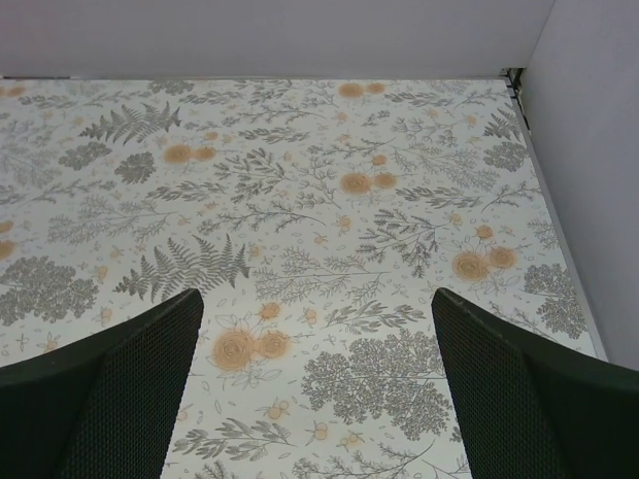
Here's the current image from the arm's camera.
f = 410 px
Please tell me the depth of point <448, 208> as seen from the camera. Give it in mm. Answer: Roughly 515 millimetres
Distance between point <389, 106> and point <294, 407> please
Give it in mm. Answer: Roughly 464 millimetres
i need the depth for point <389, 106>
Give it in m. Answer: Roughly 0.633 metres
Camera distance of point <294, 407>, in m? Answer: Roughly 0.384 metres
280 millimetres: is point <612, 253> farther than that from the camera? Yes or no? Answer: Yes
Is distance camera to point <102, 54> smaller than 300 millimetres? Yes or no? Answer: No
